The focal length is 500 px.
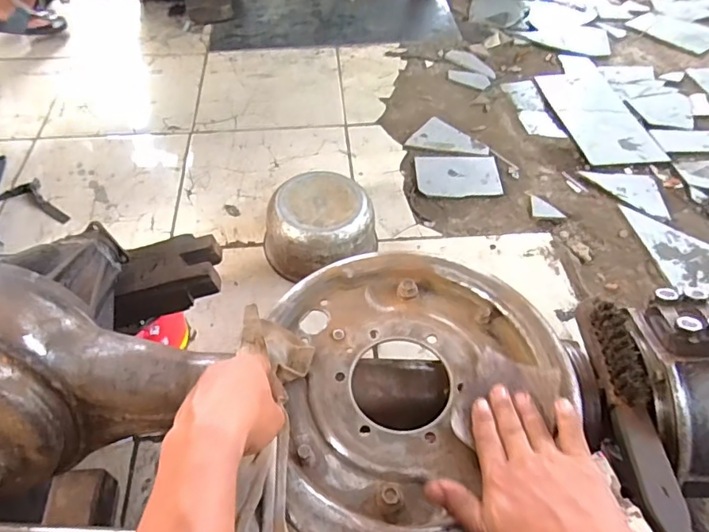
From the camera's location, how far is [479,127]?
1311 millimetres

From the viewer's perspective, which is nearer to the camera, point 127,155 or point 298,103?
point 127,155

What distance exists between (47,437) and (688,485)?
60.0cm

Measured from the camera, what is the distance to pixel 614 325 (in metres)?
0.496

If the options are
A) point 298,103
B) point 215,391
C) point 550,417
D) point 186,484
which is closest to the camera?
point 186,484

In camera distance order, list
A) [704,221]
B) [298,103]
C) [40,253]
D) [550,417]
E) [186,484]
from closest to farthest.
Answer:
[186,484] → [550,417] → [40,253] → [704,221] → [298,103]

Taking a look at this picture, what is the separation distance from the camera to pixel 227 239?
41.11 inches

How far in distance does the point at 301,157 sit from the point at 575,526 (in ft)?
3.338

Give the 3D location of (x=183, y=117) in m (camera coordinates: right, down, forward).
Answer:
(-0.453, -0.391, 1.294)

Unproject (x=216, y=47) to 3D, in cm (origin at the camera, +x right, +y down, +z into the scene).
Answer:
(-42.5, -67.2, 151.4)

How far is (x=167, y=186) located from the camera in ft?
3.727

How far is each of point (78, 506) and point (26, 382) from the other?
22.0 centimetres

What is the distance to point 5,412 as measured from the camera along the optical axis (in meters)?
0.433

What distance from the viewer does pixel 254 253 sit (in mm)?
1026

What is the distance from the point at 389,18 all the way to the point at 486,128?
606 mm

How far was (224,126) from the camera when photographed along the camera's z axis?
1.276 m

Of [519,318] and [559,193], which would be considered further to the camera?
[559,193]

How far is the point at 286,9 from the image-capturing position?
5.347ft

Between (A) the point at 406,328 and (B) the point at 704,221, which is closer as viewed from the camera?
(A) the point at 406,328

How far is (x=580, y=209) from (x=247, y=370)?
948 millimetres

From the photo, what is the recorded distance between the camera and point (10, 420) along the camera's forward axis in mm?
440

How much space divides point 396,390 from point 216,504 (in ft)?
0.808

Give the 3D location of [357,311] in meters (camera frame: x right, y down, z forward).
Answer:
(0.003, 0.048, 0.528)
